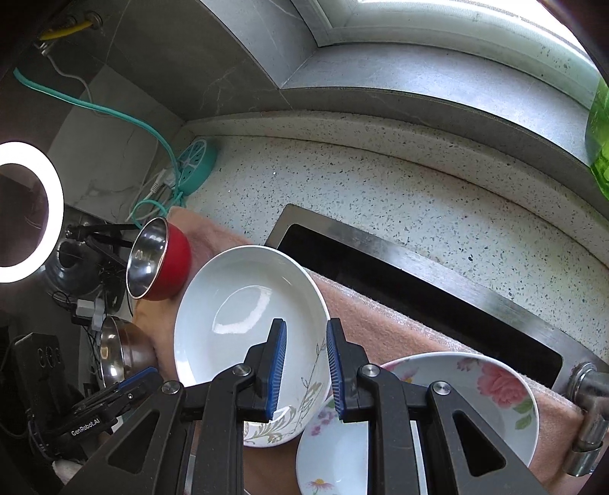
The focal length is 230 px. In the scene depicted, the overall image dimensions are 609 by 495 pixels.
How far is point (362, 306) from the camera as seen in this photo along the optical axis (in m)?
0.17

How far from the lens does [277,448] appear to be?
168 mm

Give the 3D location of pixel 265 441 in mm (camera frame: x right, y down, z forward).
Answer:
(-33, 143, 149)

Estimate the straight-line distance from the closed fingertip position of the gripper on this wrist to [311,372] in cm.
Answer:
7.0

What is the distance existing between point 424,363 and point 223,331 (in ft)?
0.62

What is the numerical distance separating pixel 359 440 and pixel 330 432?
0.088 ft

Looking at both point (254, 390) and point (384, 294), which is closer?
point (254, 390)

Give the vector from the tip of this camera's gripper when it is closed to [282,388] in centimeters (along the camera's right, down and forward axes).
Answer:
(-2.1, 7.1, 5.4)

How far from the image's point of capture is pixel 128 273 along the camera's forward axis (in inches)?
10.36

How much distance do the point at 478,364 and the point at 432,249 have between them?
0.12 meters

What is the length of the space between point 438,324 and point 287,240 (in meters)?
0.18

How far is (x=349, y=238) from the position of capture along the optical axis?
230 millimetres

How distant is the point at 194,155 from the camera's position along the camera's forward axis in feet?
1.24

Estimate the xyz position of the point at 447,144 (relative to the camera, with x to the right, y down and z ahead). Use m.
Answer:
(0.126, -0.107, 0.161)

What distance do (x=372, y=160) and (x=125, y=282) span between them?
58.2 cm

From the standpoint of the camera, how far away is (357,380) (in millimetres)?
75

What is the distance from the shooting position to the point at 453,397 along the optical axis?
0.06 meters

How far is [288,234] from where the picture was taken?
26.5 centimetres

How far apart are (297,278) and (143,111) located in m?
0.52

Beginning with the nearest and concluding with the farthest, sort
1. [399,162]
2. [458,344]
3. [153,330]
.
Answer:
[458,344] < [399,162] < [153,330]

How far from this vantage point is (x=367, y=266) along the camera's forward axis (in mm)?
217

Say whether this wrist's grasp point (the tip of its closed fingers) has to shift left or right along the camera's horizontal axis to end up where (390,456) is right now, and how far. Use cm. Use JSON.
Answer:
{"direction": "right", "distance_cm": 2.0}

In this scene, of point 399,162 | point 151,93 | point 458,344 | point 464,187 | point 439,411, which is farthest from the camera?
point 151,93

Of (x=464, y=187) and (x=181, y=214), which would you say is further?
(x=181, y=214)

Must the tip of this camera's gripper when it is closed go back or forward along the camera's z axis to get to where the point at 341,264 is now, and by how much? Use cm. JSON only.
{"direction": "forward", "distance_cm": 10.1}

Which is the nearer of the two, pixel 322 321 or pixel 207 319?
pixel 322 321

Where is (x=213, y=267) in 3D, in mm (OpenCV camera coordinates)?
(-92, 3, 223)
